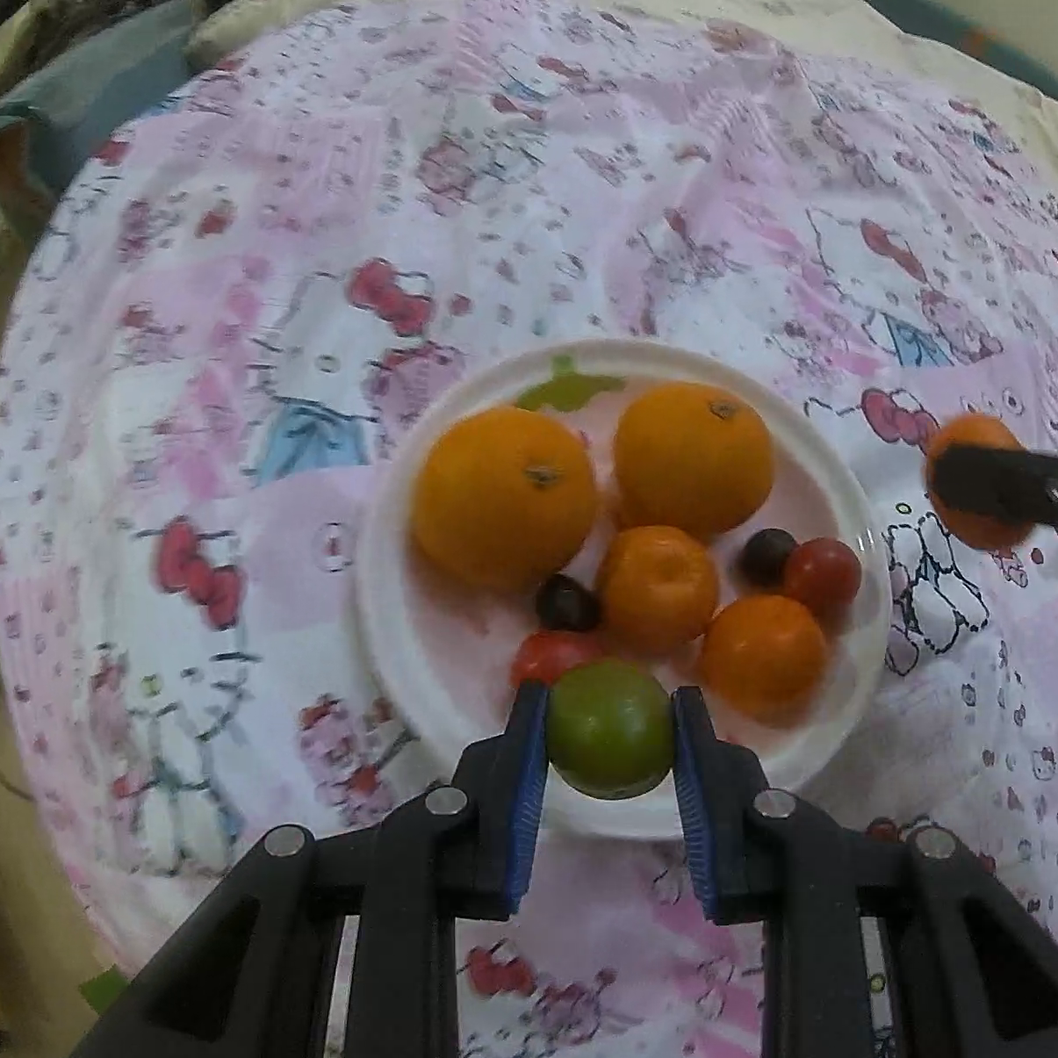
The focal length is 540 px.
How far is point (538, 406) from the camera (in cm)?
22.1
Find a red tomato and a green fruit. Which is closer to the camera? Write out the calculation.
Red tomato: at (548, 651), depth ~ 16.8 cm
Green fruit: at (611, 715), depth ~ 10.3 cm
Comparison: 10.3 < 16.8
Closer: green fruit
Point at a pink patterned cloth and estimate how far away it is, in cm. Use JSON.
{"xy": [386, 199], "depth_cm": 26.2}
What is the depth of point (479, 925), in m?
0.155
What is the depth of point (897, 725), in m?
0.193
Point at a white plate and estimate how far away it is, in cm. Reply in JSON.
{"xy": [406, 672], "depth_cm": 16.1}
